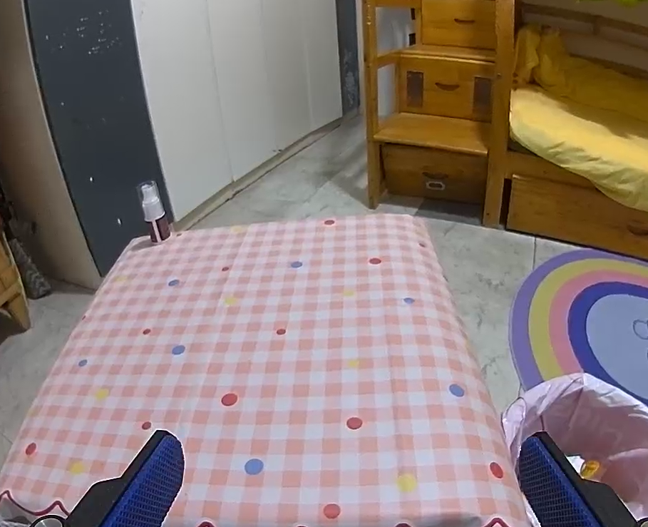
The camera sees the pink-lined trash bin seen at column 605, row 447 at a depth of 51 centimeters.
Along the optical axis, the spot at pixel column 136, row 187 is offset behind the spot at pixel column 70, row 93 by 32 centimeters.
Seen from the camera, the spot at pixel column 175, row 429 lies at a depth of 35 centimeters.
Judging by eye, the spot at pixel column 612, row 351 is 90 centimeters from the camera.
